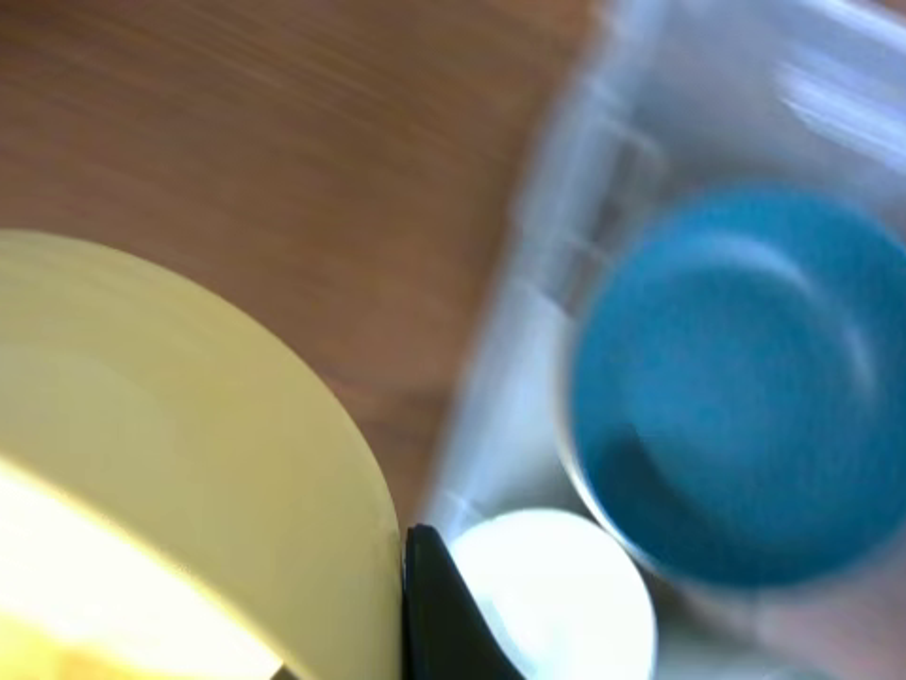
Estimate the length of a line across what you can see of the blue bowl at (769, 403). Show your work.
Real size: about 20.2 cm
Edge pixels: (633, 547), (893, 238)
Size in the image = sqrt((893 - 633)^2 + (547 - 238)^2) = 404 px
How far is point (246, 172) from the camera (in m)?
0.344
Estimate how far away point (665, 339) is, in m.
0.344
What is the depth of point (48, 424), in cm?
5.7
